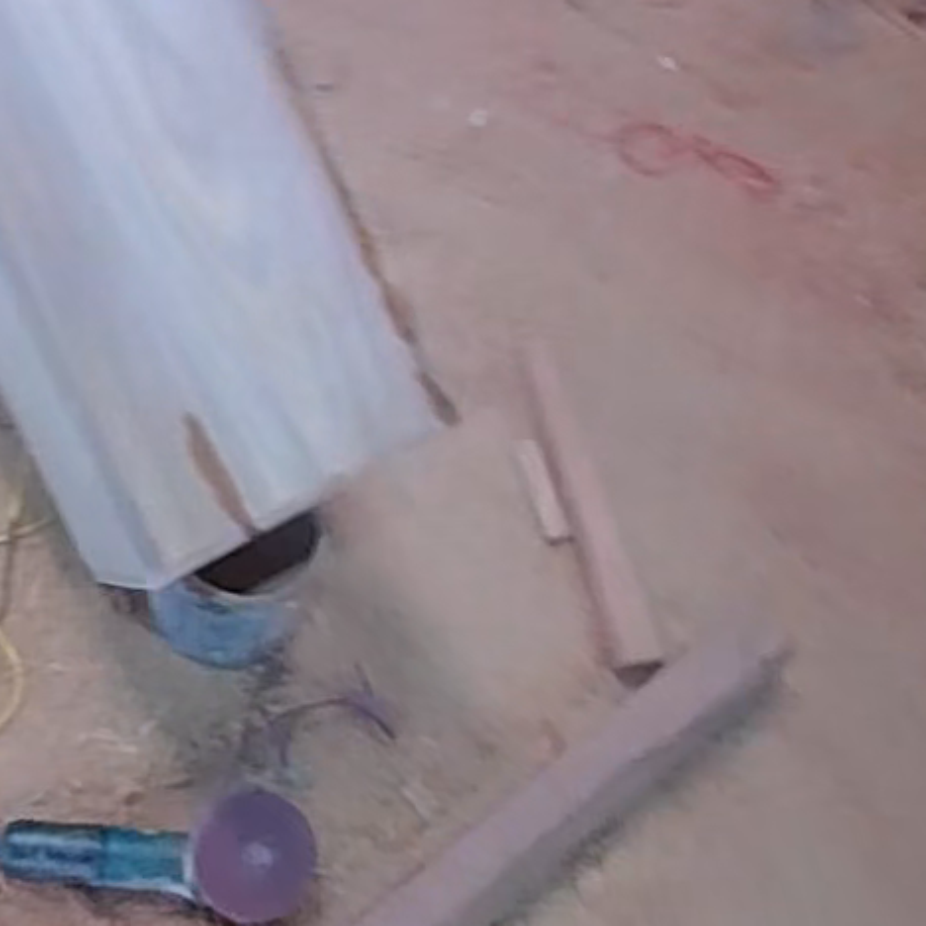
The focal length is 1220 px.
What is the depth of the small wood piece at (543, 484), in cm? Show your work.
Edge pixels: (524, 439), (559, 542)
True span ≈ 13.1 cm
Span in pixels = √((559 - 524)² + (542 - 439)²) = 109 px
Depth = focal length · true span / span in pixels = 1220 · 13.1 / 109 = 146.6 cm
